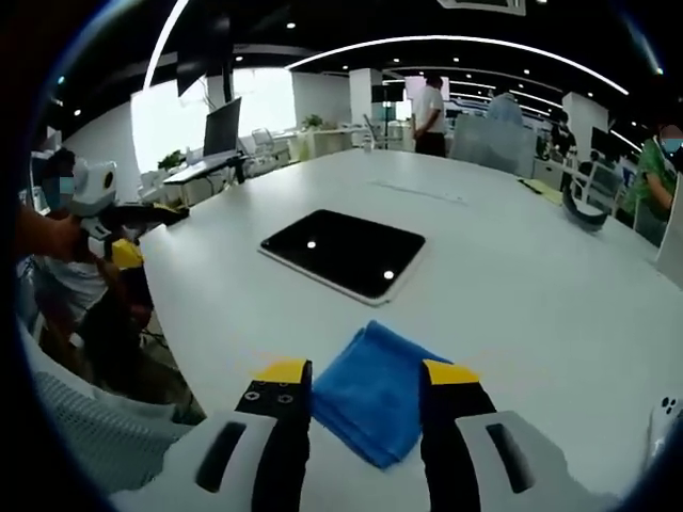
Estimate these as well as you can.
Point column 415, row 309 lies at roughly 23.2 cm from the camera.
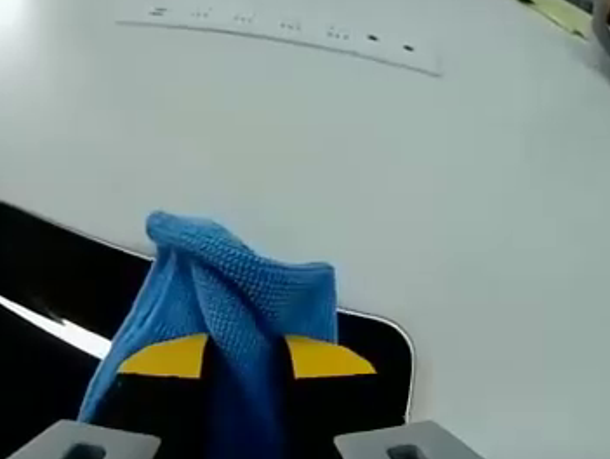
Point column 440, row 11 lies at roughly 35.1 cm from the camera.
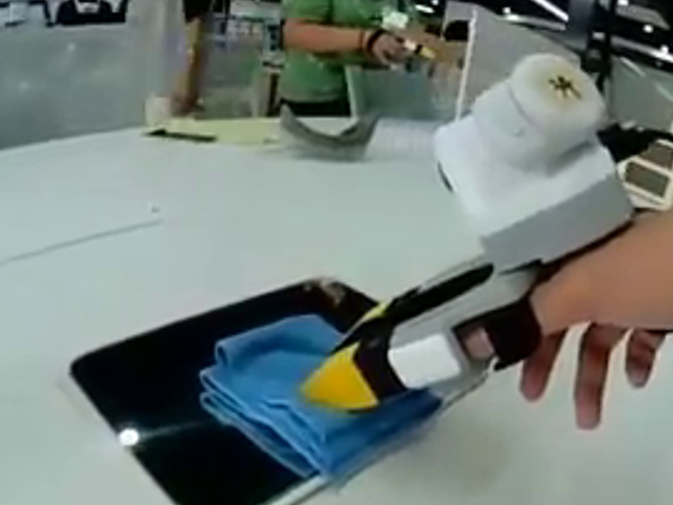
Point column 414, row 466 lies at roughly 25.7 cm from the camera.
